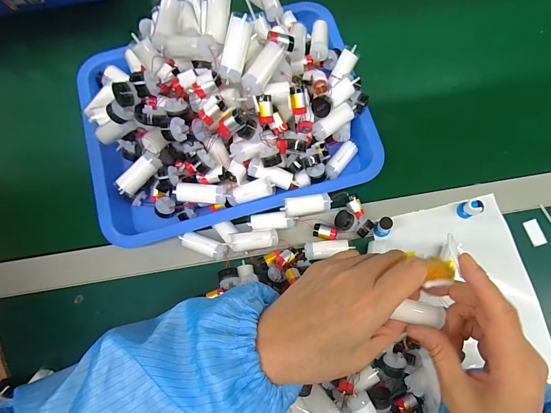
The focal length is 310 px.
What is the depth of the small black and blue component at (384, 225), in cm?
35.4
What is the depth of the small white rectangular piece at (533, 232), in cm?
36.2
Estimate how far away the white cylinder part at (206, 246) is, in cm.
35.7
